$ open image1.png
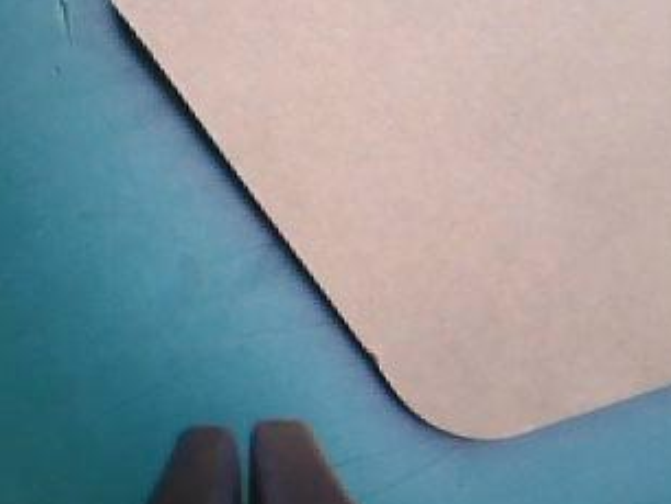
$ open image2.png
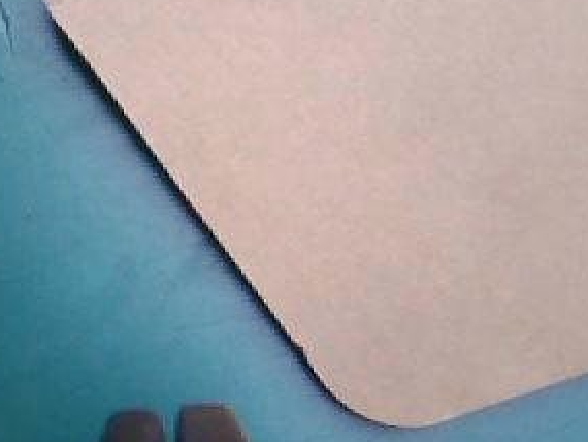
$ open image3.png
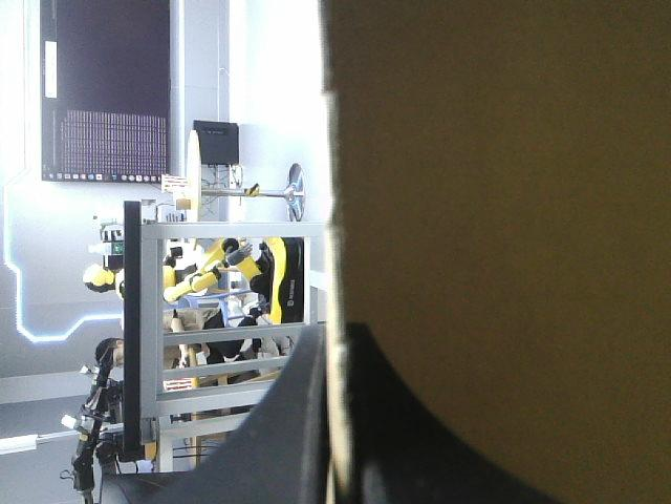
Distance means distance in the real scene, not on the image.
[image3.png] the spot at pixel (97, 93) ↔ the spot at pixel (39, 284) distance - 190.3 cm.
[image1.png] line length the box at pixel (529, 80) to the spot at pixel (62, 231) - 9.4 cm.
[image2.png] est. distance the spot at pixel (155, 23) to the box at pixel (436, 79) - 5.8 cm.
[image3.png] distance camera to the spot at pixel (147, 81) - 520.9 cm.
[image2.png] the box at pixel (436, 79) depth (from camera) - 21.3 cm.
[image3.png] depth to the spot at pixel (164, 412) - 176.0 cm.
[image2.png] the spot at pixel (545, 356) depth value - 20.5 cm.
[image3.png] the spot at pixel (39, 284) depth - 493.9 cm.
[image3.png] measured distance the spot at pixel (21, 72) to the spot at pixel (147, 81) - 108.8 cm.
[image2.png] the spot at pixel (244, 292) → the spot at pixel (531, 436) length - 6.0 cm.
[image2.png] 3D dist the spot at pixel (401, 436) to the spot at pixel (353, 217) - 4.3 cm.
